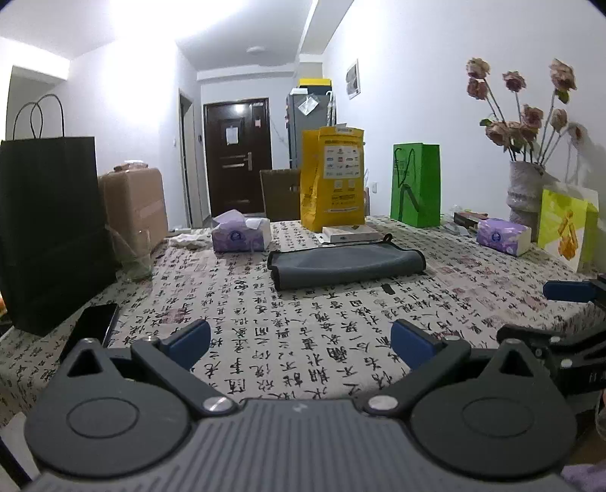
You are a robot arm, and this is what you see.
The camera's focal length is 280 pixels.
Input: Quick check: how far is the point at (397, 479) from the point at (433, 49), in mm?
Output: ~1634 millimeters.
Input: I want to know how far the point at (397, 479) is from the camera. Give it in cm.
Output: ~3.5 centimeters.
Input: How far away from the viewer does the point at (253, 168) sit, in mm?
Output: ~4653 millimeters.
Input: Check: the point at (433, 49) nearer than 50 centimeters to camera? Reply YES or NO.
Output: NO.
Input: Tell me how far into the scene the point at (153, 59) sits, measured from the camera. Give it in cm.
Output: ~226.0 centimeters.
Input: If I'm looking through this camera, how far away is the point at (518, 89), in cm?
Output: ~44.8 centimeters.
